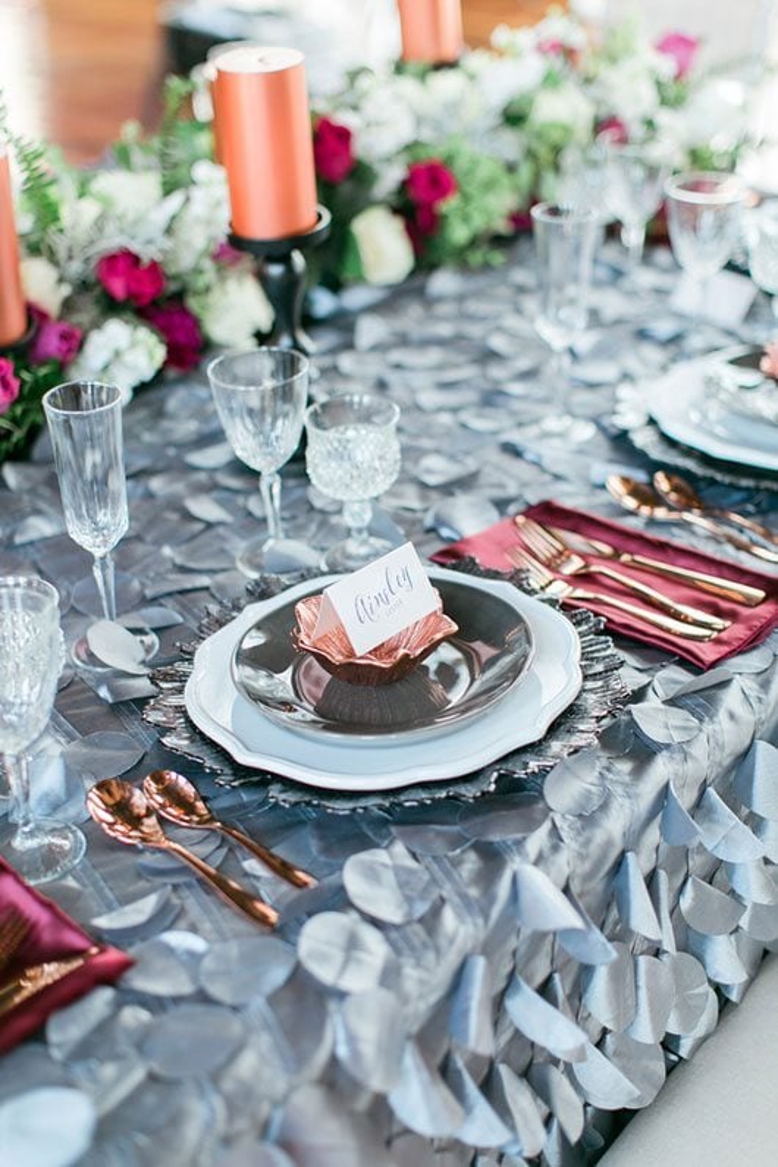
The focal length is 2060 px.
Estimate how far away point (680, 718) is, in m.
1.393
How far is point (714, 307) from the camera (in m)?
2.088
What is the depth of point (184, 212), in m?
1.938
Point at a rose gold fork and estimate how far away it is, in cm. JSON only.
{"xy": [584, 567], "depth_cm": 155.6}
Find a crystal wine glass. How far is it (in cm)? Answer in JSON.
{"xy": [93, 486], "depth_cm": 147.6}
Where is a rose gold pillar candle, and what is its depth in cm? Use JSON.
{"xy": [266, 141], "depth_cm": 172.5}
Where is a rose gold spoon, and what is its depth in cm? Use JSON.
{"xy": [148, 833], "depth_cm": 130.6}
